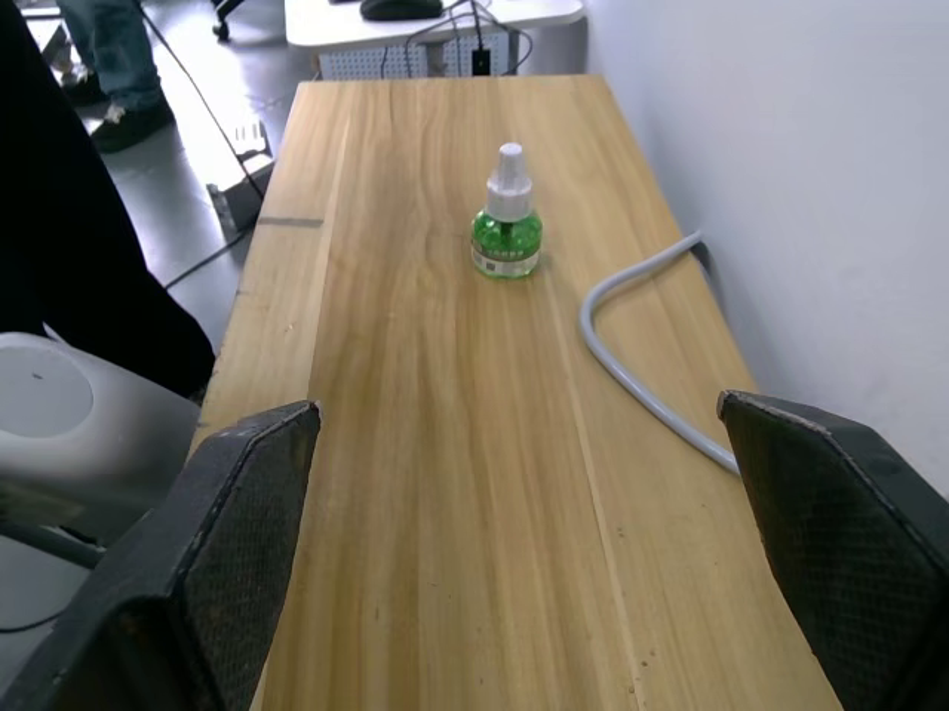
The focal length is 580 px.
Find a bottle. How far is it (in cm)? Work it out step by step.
Pixel: (506, 228)
Opposite edges: (507, 144), (507, 277)
Span in pixels = 277 - 144 = 133 px
Actual span: about 8.3 cm
Depth = focal length * actual span / span in pixels = 580 * 8.3 / 133 = 36.2 cm
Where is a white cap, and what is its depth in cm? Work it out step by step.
Pixel: (509, 184)
Opposite edges: (508, 144), (508, 221)
Span in pixels = 221 - 144 = 77 px
Actual span: about 4.5 cm
Depth = focal length * actual span / span in pixels = 580 * 4.5 / 77 = 33.9 cm
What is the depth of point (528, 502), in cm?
26.9
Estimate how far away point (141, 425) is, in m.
0.352
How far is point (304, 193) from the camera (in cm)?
45.2
